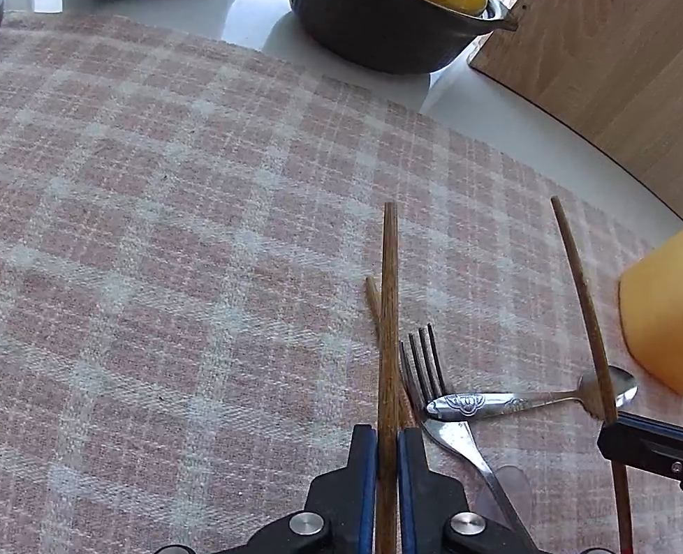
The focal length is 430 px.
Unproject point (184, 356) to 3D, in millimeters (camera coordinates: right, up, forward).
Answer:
(-61, -29, 157)

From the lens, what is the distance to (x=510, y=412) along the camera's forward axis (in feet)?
0.65

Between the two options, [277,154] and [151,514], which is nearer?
[151,514]

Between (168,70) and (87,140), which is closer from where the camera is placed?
(87,140)

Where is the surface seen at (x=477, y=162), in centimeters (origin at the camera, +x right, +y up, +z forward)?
(9.5, 8.4, 28.9)

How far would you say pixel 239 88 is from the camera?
236mm

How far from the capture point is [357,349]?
7.30 inches

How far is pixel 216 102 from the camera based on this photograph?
0.22 metres

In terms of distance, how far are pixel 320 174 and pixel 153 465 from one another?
162 mm

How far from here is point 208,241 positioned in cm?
18.3

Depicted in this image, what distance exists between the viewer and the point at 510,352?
0.715ft

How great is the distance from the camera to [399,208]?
23.6 cm

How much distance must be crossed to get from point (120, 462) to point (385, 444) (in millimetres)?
96

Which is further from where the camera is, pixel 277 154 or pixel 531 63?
pixel 531 63

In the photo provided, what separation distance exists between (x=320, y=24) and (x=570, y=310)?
0.26 metres

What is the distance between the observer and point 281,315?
0.18 meters

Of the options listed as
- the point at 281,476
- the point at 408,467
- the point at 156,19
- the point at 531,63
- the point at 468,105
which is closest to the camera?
the point at 408,467

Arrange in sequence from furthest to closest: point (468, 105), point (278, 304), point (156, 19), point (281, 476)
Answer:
point (468, 105) > point (156, 19) > point (278, 304) > point (281, 476)

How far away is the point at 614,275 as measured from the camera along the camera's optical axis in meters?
0.30

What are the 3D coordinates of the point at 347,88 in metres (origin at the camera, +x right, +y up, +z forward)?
(0.002, 0.128, 0.272)

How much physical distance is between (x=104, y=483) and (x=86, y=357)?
4.7 cm

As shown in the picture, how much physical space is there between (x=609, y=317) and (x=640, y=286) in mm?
36

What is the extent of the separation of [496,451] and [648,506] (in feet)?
0.50
